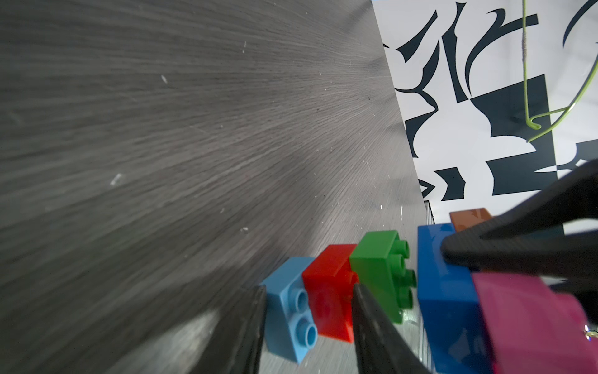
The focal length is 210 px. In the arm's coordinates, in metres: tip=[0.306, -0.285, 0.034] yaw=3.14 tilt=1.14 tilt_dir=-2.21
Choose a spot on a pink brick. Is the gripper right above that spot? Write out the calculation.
Pink brick: pixel (530, 317)
Going straight down, the gripper lands at: (302, 299)
Offset right in the picture ~ 0.002 m
Offset up in the picture ~ 0.002 m
Picture right, in the arm's axes = (cos(yaw), sin(yaw)) = (cos(3.14), sin(3.14)) = (-1.000, 0.002)
Picture up, in the arm's axes = (-sin(yaw), cos(yaw)) = (-0.002, -1.000)
Move = offset right * picture right + offset up * picture up = 0.002 * (-1.000, 0.002) + 0.002 * (-0.002, -1.000) = (-0.002, -0.002) m
Target = tip + move = (0.306, -0.285) + (-0.002, -0.002) = (0.304, -0.287) m
Distance to move = sqrt((-0.002)**2 + (-0.002)**2) = 0.003 m
Lined up (within 0.02 m)? 0.003 < 0.02, so yes
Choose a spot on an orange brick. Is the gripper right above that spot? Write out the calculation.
Orange brick: pixel (469, 218)
Going straight down, the gripper lands at: (302, 299)
Offset right in the picture ~ 0.056 m
Offset up in the picture ~ 0.035 m
Picture right, in the arm's axes = (cos(yaw), sin(yaw)) = (cos(3.14), sin(3.14)) = (-1.000, 0.002)
Picture up, in the arm's axes = (-sin(yaw), cos(yaw)) = (-0.002, -1.000)
Move = offset right * picture right + offset up * picture up = 0.056 * (-1.000, 0.002) + 0.035 * (-0.002, -1.000) = (-0.056, -0.035) m
Target = tip + move = (0.306, -0.285) + (-0.056, -0.035) = (0.250, -0.320) m
Distance to move = sqrt((-0.056)**2 + (-0.035)**2) = 0.066 m
Lined up (within 0.02 m)? 0.066 >= 0.02, so no
